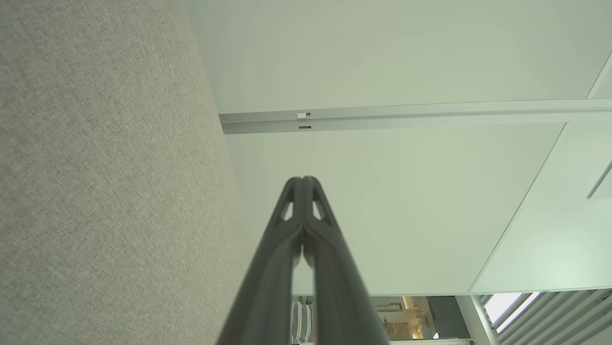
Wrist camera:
Seen from the camera, the spot at <584, 278> lies further off than the spot at <474, 112> by about 25.4 inches.
The 3D distance between the spot at <450, 90> and the spot at <505, 52> comes to 5.4 inches.
From where the picture was taken, the spot at <505, 52> is about 25.2 inches away.
The z-distance from the camera to the spot at <167, 327> is 9.7 inches.
The z-distance from the camera to the spot at <447, 243> is 45.4 inches.
